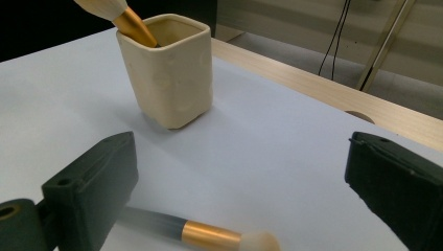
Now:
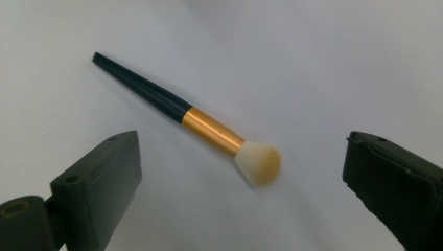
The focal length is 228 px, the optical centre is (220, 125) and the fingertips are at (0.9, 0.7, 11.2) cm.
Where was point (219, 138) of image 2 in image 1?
[218, 239]
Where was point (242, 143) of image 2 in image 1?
[240, 236]
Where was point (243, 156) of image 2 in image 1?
[244, 244]
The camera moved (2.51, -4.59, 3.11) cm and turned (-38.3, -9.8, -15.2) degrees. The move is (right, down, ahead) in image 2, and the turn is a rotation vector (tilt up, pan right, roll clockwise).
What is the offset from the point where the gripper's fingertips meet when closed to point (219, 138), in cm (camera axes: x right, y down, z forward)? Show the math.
In image 1: (218, 239)
Lens distortion: small
With the camera's turn undone = (218, 239) rotated by (38.3, 9.8, 15.2) degrees = (249, 80)
Disparity in y = 80 - 138 = -58 px
Pixels from centre = 80 - 125 = -45 px
Depth = (focal length * move down - pixels from centre * move ahead) / disparity = (228 * (-4.59) - (-45) * 3.11) / (-58) = (-1046.52 - (-139.95)) / (-58) = -906.57 / (-58) = 15.6 cm
Right of the camera = (x - centre x) * depth / focal length = (219 - 220) * 15.6 / 228 = -0.1 cm
Down from the camera = (y - centre y) * depth / focal length = (138 - 125) * 15.6 / 228 = 0.9 cm
Offset = (right, down, depth) - fingertips = (-0.1, 0.9, 15.6) - (0.9, 0.7, 11.2) = (-1.0, 0.2, 4.4) cm
If I closed now, would that point be between the fingertips? no
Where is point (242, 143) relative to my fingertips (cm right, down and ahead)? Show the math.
In image 1: (240, 236)
Lens distortion: small
With the camera's turn undone = (240, 236) rotated by (38.3, 9.8, 15.2) degrees = (269, 84)
Disparity in y = 84 - 143 = -59 px
Pixels from centre = 84 - 125 = -41 px
Depth = (focal length * move down - pixels from centre * move ahead) / disparity = (228 * (-4.59) - (-41) * 3.11) / (-59) = (-1046.52 - (-127.51)) / (-59) = -919.01 / (-59) = 15.6 cm
Right of the camera = (x - centre x) * depth / focal length = (242 - 220) * 15.6 / 228 = 1.5 cm
Down from the camera = (y - centre y) * depth / focal length = (143 - 125) * 15.6 / 228 = 1.2 cm
Offset = (right, down, depth) - fingertips = (1.5, 1.2, 15.6) - (0.9, 0.7, 11.2) = (0.6, 0.5, 4.4) cm
If I closed now, would that point be between the fingertips? no
